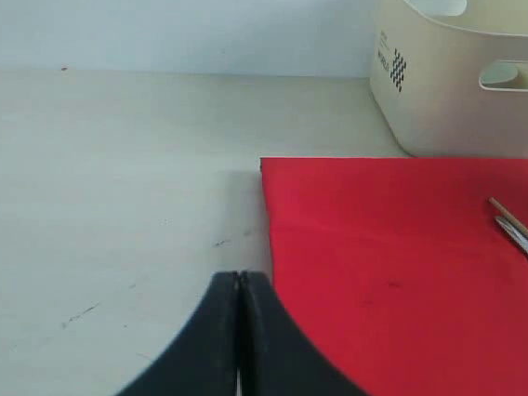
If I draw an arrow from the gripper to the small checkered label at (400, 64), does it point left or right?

right

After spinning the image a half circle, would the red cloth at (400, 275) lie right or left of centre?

left

